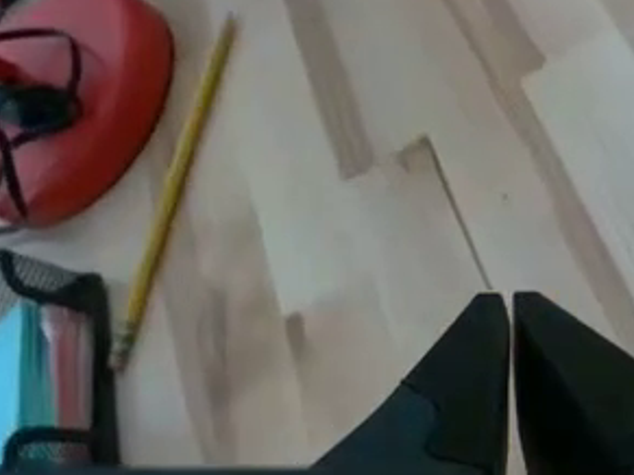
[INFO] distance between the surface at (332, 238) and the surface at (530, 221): 9 centimeters.
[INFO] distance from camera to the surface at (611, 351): 8 centimeters.
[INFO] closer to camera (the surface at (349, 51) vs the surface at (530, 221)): The surface at (530, 221).
